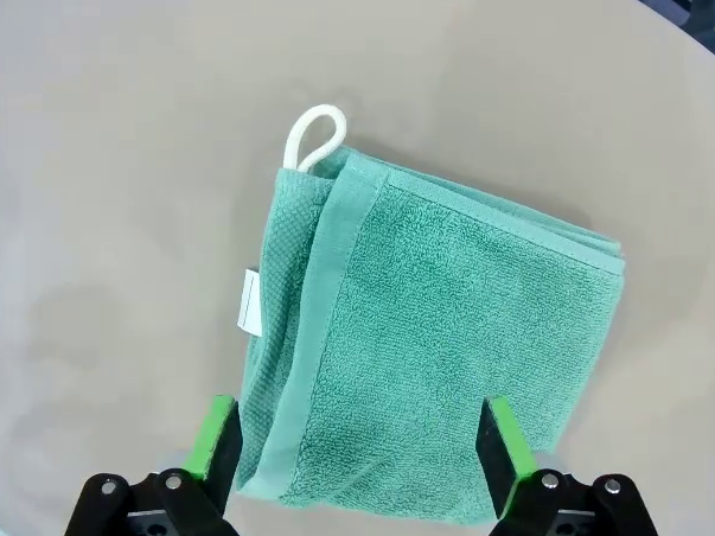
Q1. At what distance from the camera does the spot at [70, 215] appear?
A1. 20.4 cm or so.

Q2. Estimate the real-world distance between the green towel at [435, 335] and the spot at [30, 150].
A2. Somewhere around 24.9 cm.

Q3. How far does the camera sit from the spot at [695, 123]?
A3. Looks like 18.2 cm.

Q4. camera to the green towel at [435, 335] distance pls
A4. The green towel at [435, 335] sits about 18.4 cm away.

